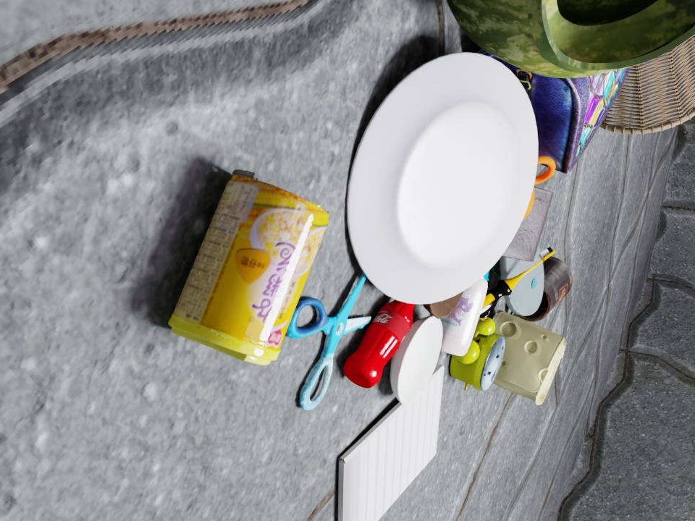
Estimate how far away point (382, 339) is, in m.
0.64
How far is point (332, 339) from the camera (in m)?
0.57
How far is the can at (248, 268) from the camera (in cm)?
41.0
